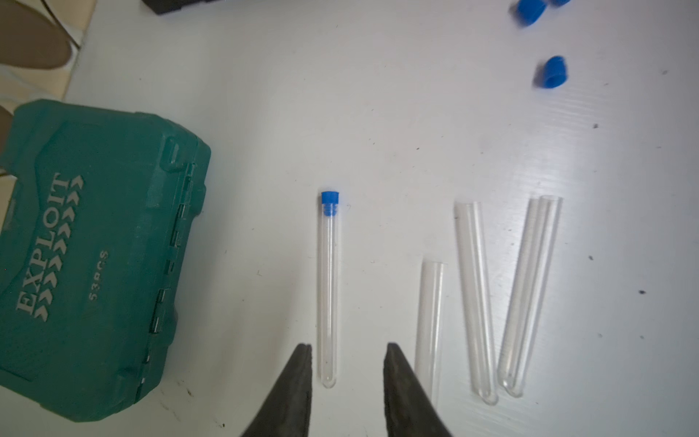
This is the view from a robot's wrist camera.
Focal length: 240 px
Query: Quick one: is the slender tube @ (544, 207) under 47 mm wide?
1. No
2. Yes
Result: 2.
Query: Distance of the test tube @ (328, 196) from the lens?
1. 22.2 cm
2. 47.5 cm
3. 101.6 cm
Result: 1.
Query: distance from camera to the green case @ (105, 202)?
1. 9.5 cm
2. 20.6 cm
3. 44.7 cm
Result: 2.
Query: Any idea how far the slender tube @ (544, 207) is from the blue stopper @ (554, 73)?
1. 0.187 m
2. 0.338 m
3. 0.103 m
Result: 3.
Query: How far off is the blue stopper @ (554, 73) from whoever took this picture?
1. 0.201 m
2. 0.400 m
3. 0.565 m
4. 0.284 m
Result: 1.
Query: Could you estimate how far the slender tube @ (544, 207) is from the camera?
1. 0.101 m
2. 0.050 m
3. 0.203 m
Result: 3.
